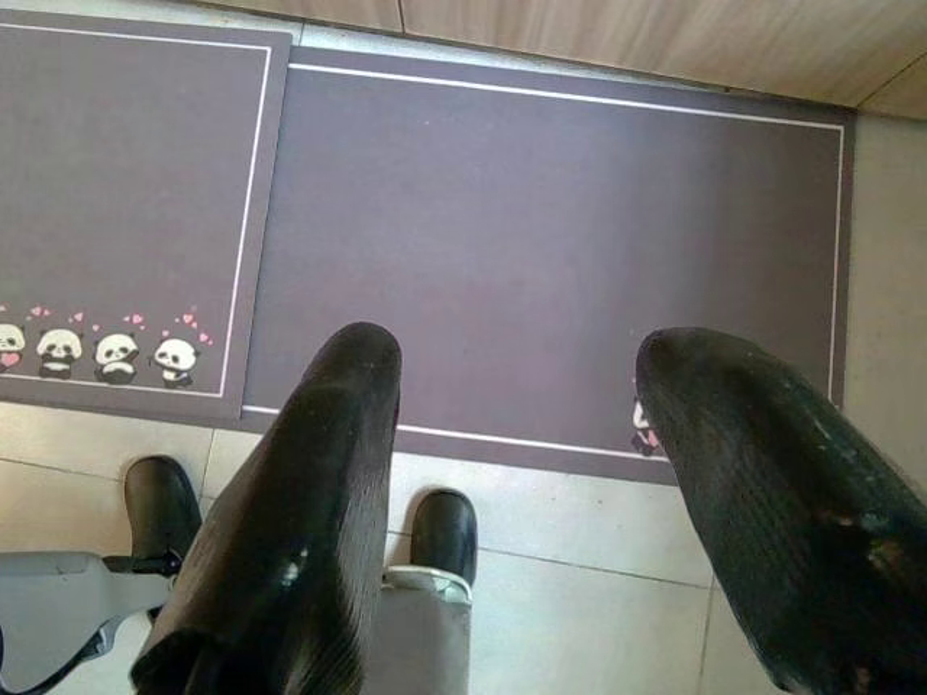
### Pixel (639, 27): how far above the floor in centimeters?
9.9 cm

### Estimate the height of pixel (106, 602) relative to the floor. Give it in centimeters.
20.1 cm

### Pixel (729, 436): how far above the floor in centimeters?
57.5 cm

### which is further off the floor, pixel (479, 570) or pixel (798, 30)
pixel (798, 30)

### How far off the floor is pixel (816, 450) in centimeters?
58.6 cm

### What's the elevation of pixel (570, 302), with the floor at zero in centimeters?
0.0 cm

